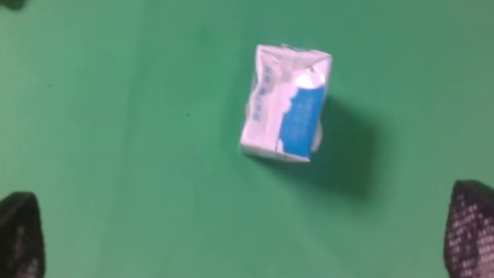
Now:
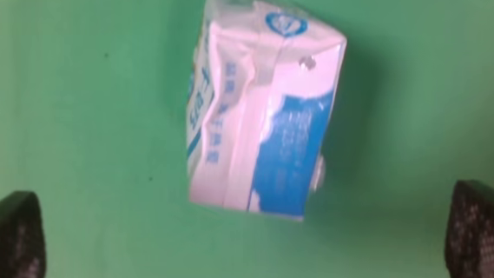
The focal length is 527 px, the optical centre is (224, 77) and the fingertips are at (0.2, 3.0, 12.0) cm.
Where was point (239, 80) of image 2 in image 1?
[272, 78]
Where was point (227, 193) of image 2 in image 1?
[264, 139]
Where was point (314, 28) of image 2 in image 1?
[314, 50]
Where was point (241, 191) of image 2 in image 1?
[272, 139]
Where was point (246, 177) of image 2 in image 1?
[275, 131]
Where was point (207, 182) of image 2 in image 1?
[253, 131]
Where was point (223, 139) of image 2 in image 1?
[262, 109]
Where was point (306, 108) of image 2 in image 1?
[310, 94]
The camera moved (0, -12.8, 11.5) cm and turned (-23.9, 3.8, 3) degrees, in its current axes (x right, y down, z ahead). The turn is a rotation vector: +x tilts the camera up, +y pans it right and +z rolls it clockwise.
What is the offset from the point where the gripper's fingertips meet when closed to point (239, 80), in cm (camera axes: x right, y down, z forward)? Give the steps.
In image 1: (272, 78)
Lens distortion: small
Without the rotation = (272, 78) rotated by (23.9, -3.8, -3) degrees = (233, -157)
Parallax in y = -157 - 80 = -237 px
Pixels from centre = -157 - 77 = -234 px
Depth = (focal length * move down - pixels from centre * move ahead) / parallax = (527 * (-12.8) - (-234) * 11.5) / (-237) = (-6745.6 - (-2691)) / (-237) = -4054.6 / (-237) = 17.1 cm
Right of the camera = (x - centre x) * depth / focal length = (239 - 224) * 17.1 / 527 = 0.5 cm
Down from the camera = (y - centre y) * depth / focal length = (80 - 77) * 17.1 / 527 = 0.1 cm
From the fingertips = (right, down, depth) - fingertips = (0.5, 0.1, 17.1) - (0.2, 3.0, 12.0) = (0.3, -2.9, 5.1) cm
Between the fingers? no
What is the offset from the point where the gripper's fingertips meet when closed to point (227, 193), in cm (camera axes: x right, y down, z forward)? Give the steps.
In image 1: (264, 139)
Lens distortion: small
Without the rotation = (264, 139) rotated by (23.9, -3.8, -3) degrees = (227, -87)
Parallax in y = -87 - 193 = -280 px
Pixels from centre = -87 - 77 = -164 px
Depth = (focal length * move down - pixels from centre * move ahead) / parallax = (527 * (-12.8) - (-164) * 11.5) / (-280) = (-6745.6 - (-1886)) / (-280) = -4859.6 / (-280) = 17.4 cm
Right of the camera = (x - centre x) * depth / focal length = (227 - 224) * 17.4 / 527 = 0.1 cm
Down from the camera = (y - centre y) * depth / focal length = (193 - 77) * 17.4 / 527 = 3.8 cm
From the fingertips = (right, down, depth) - fingertips = (0.1, 3.8, 17.4) - (0.2, 3.0, 12.0) = (-0.1, 0.8, 5.4) cm
Between the fingers? no
